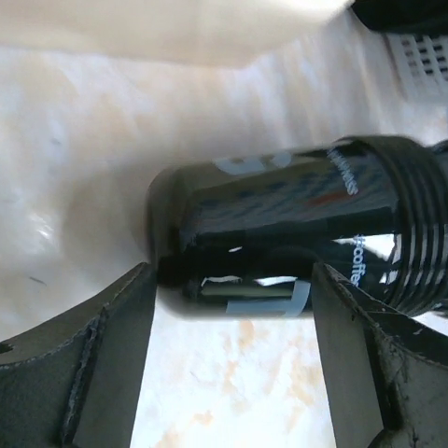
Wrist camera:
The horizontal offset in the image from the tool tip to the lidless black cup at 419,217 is 7 centimeters to the right.
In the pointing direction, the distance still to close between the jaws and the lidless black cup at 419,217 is 2 centimeters.
